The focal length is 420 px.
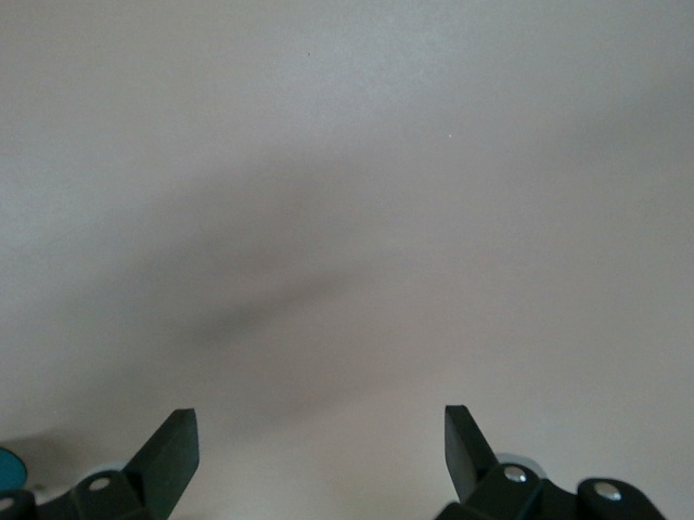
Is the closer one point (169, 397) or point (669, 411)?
point (169, 397)

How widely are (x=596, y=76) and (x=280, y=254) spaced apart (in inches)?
14.11

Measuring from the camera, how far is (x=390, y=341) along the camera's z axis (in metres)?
0.48

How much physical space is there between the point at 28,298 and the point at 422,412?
45.7cm

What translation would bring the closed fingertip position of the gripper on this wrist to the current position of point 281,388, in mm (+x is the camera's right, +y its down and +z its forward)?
(-69, 89, 327)

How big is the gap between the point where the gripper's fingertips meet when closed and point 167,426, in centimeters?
5.7

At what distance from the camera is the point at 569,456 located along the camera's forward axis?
559 mm

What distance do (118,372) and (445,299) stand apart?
375 mm

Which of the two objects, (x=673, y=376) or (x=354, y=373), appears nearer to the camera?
(x=354, y=373)

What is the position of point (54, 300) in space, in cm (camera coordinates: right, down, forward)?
(-30.9, 4.1, 43.6)

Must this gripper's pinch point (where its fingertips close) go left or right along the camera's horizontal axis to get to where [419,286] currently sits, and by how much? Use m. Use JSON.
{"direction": "right", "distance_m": 0.087}

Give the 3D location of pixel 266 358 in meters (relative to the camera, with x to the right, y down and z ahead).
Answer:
(-0.095, 0.109, 0.476)

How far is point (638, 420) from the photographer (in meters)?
0.55

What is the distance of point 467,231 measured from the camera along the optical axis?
0.45 meters

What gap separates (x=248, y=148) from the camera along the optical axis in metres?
0.40

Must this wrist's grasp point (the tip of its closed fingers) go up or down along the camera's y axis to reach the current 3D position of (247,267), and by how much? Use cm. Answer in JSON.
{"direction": "up", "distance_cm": 5.4}

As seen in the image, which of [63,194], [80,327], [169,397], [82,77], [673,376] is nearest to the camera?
[82,77]

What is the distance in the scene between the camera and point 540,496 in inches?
3.84

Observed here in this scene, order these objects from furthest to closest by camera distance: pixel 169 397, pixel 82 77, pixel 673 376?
pixel 673 376
pixel 169 397
pixel 82 77

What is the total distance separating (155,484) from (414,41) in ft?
1.28

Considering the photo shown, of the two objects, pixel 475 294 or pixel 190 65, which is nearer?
pixel 190 65

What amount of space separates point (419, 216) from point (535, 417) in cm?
31.3

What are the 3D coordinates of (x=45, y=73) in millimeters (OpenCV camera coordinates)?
(-270, -167, 368)

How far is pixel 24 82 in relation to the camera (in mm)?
369

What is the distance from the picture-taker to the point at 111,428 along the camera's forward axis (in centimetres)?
49.1

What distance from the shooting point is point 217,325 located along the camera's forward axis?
459 mm

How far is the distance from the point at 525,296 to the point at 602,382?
0.17 metres
